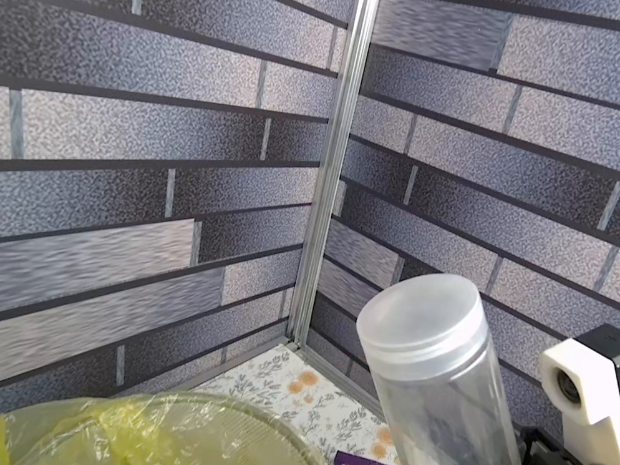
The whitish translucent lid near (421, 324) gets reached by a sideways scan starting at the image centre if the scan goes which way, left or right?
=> Right
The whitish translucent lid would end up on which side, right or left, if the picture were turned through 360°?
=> Right
